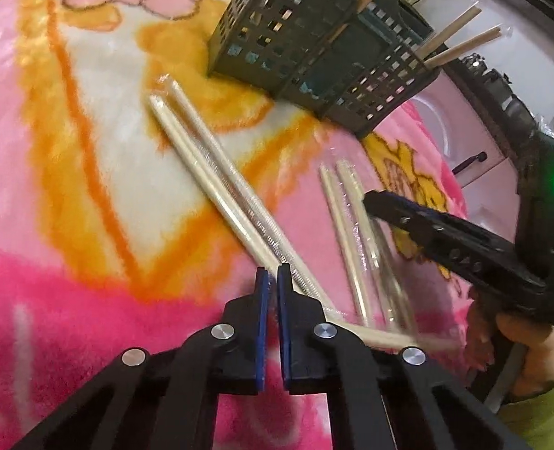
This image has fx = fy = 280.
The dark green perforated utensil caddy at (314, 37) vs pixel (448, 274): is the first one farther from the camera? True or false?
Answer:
false
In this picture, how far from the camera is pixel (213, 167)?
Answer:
Pixel (213, 167) appears at a camera distance of 147 millimeters.
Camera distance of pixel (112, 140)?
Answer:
In this image, the depth of pixel (112, 140) is roughly 117 millimeters.
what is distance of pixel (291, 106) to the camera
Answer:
Pixel (291, 106) lies at roughly 225 millimeters from the camera.
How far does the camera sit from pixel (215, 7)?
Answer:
The range from the camera to pixel (215, 7) is 250 millimeters.
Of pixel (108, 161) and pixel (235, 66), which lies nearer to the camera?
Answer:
Looking at pixel (108, 161) and pixel (235, 66), what sits nearer the lens is pixel (108, 161).
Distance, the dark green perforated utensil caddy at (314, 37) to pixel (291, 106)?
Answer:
A straight line from the dark green perforated utensil caddy at (314, 37) to pixel (291, 106) would be 67 millimeters long.
